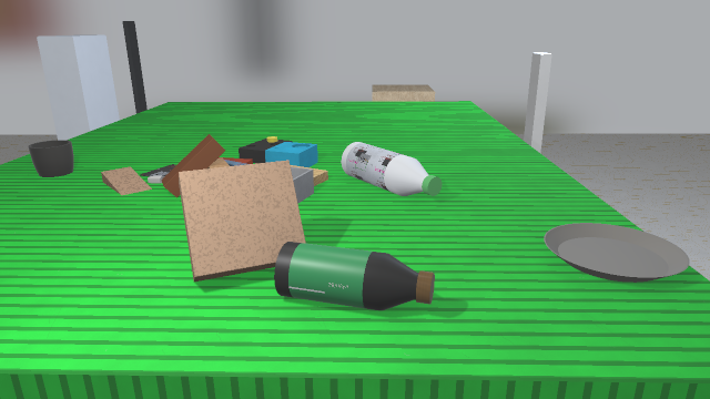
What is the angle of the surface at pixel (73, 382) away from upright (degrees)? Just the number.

0

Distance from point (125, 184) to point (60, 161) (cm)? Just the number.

17.2

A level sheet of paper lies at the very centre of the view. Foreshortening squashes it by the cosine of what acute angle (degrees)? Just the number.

71

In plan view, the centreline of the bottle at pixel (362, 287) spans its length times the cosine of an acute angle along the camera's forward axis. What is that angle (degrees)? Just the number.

73

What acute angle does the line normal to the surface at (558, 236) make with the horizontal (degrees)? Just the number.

53

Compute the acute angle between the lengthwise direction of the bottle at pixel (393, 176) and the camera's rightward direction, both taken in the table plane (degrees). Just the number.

55

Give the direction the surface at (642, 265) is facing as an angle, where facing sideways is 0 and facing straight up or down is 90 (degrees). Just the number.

90

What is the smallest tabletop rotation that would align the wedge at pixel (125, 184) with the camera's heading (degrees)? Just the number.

41

